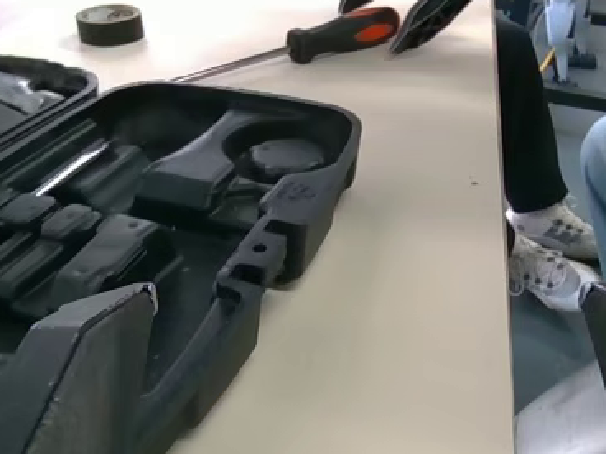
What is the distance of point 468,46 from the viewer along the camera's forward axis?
45.2 centimetres

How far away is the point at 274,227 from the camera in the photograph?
23.3 cm

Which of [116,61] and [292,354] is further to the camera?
[116,61]

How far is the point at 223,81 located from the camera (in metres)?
0.412

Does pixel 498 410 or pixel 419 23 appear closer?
pixel 498 410

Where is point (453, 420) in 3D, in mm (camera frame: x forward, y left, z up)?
(188, -44, -57)

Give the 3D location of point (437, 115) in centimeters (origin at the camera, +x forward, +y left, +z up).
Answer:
(36.2, -7.4, 6.1)

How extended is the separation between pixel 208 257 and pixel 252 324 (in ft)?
0.172

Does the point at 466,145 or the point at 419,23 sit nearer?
the point at 466,145

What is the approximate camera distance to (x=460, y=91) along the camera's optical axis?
1.272 feet

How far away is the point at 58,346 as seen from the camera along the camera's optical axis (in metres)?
0.074

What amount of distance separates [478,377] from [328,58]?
291 millimetres

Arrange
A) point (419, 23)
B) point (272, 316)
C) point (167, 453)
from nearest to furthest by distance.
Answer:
point (167, 453), point (272, 316), point (419, 23)

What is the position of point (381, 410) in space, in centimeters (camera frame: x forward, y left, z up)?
(19.1, -2.3, -5.5)

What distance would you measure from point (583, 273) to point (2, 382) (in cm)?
121.2

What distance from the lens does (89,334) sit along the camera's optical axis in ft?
0.256

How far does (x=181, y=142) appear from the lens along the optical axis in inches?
12.94

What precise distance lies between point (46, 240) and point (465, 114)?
9.13 inches

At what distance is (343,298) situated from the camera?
9.25 inches

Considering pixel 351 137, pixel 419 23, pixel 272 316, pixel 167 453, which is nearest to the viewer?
pixel 167 453

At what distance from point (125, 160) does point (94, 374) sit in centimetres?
23.2

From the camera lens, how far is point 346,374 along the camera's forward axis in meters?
0.204

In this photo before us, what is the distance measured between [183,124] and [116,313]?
0.255m
